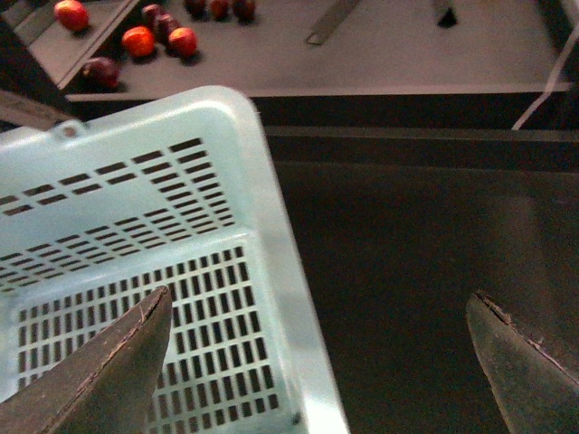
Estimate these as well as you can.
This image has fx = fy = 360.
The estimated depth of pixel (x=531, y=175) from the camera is 601 mm.
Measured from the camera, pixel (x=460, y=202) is 591 mm away.
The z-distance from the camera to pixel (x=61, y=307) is 396 mm.
